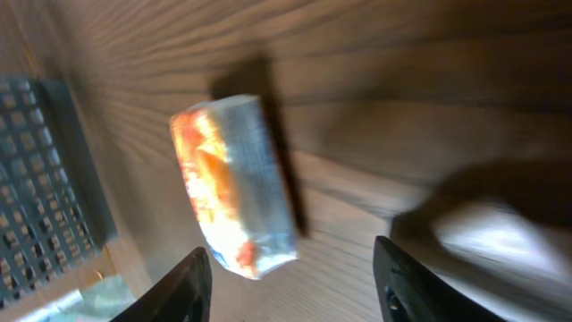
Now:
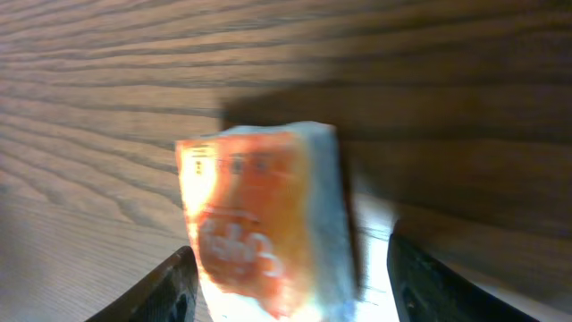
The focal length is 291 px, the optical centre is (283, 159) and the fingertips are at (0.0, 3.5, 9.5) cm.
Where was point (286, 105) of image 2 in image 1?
[241, 81]
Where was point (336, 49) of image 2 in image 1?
[259, 32]
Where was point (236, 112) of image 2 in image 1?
[217, 88]
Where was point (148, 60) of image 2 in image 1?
[168, 54]
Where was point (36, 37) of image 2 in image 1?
[117, 45]
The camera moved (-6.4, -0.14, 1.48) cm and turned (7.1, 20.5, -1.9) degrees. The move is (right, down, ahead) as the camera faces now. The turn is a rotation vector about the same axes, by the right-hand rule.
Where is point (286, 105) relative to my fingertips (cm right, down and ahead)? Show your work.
In image 1: (241, 81)
Lens distortion: small
Without the rotation = (241, 81) rotated by (-7.1, -20.5, 1.9) degrees = (129, 108)
Parallax in x = 129 − 286 = -157 px
Pixels from centre = 129 − 283 = -154 px
Depth = (focal length × move right − pixels from centre × move ahead) ÷ parallax = (291 × (-6.4) − (-154) × 1.48) ÷ (-157) = (-1862.4 − (-227.92)) ÷ (-157) = -1634.48 ÷ (-157) = 10.4 cm
Right of the camera = (x − centre x) × depth ÷ focal length = (286 − 283) × 10.4 ÷ 291 = 0.1 cm
Down from the camera = (y − centre y) × depth ÷ focal length = (105 − 159) × 10.4 ÷ 291 = -1.9 cm
From the fingertips = (right, down, depth) − fingertips = (0.1, -1.9, 10.4) − (0.0, 3.5, 9.5) = (0.1, -5.4, 0.9) cm
Is that point where the fingertips would close? no
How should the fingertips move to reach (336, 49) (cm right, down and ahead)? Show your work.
In image 1: (259, 32)
Lens distortion: small
Without the rotation = (259, 32) rotated by (-7.1, -20.5, 1.9) degrees = (154, 61)
Parallax in x = 154 − 336 = -182 px
Pixels from centre = 154 − 283 = -129 px
Depth = (focal length × move right − pixels from centre × move ahead) ÷ parallax = (291 × (-6.4) − (-129) × 1.48) ÷ (-182) = (-1862.4 − (-190.92)) ÷ (-182) = -1671.48 ÷ (-182) = 9.2 cm
Right of the camera = (x − centre x) × depth ÷ focal length = (336 − 283) × 9.2 ÷ 291 = 1.7 cm
Down from the camera = (y − centre y) × depth ÷ focal length = (49 − 159) × 9.2 ÷ 291 = -3.5 cm
From the fingertips = (right, down, depth) − fingertips = (1.7, -3.5, 9.2) − (0.0, 3.5, 9.5) = (1.7, -7.0, -0.3) cm
Is that point where the fingertips would close? no
